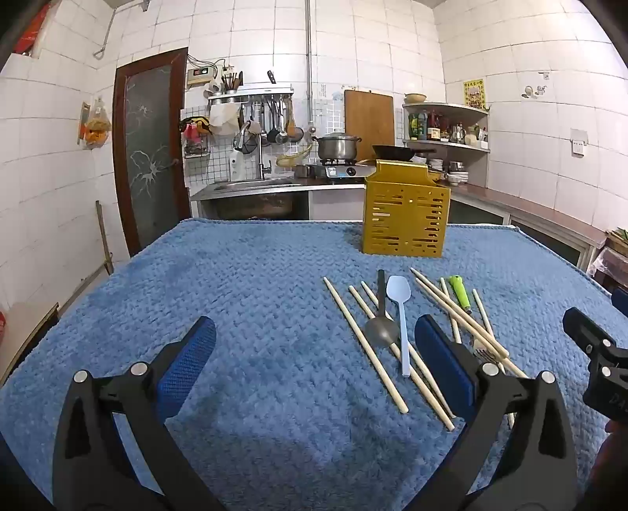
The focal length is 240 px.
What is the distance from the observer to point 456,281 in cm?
31.0

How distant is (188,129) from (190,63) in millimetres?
551

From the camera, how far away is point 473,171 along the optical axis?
1.637 m

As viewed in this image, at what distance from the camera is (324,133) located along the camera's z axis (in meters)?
1.647

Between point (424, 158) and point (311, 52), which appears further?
point (424, 158)

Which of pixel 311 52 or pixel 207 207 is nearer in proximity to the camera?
pixel 207 207

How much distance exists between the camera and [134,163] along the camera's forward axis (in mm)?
1388

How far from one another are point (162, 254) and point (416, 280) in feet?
1.488

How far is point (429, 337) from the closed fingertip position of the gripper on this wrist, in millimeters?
64

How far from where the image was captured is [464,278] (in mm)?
331

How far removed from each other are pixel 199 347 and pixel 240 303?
206 millimetres

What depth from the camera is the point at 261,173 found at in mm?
1524

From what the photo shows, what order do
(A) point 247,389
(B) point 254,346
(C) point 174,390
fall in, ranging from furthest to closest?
(B) point 254,346 > (A) point 247,389 > (C) point 174,390

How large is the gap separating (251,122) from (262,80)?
0.446m

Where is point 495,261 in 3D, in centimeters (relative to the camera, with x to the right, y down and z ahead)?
(36.1, 2.2, 38.2)

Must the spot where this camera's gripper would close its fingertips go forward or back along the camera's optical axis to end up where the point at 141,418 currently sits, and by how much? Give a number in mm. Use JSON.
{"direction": "back", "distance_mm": 90}

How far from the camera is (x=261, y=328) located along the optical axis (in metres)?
0.247

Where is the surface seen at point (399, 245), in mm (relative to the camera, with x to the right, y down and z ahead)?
(151, -10, 408)

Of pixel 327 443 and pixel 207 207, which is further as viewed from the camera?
pixel 207 207

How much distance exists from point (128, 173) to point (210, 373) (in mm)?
1936

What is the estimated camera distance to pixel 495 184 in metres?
1.456

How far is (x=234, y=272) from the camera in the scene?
360 mm

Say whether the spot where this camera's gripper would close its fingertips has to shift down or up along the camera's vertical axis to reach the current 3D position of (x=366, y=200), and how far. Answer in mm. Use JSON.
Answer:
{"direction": "up", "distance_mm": 117}

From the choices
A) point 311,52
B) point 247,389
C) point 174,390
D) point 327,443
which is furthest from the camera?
point 311,52

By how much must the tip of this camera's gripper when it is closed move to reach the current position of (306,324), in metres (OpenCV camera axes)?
(-0.008, 0.045, 0.124)

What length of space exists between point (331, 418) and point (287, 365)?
0.217 ft

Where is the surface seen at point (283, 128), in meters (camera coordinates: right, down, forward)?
(-0.202, -0.818, 1.473)
